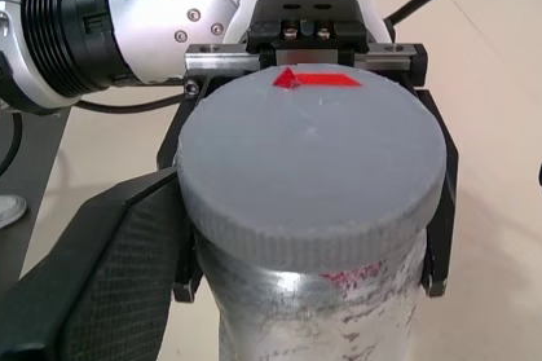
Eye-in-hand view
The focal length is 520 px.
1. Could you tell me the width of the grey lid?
Approximately 4.5 cm.
